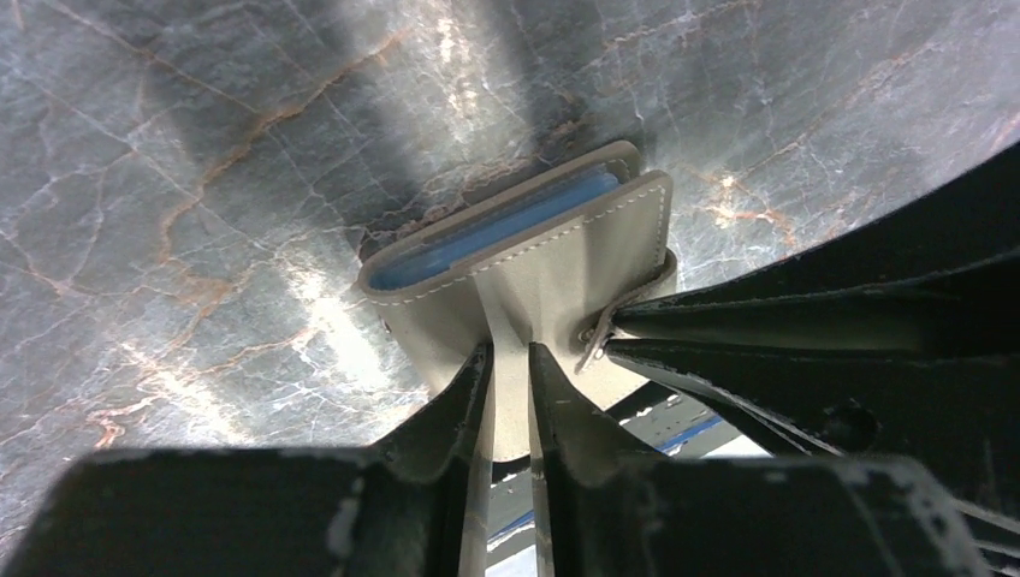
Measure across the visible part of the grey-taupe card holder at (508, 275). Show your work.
Actual size ≈ 7.7 cm
Opposite edges: (419, 371), (666, 231)
Apparent size = √((666 - 419)² + (371 - 231)²) = 284 px
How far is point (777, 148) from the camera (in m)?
0.159
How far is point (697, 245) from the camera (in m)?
0.179
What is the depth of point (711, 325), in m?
0.128
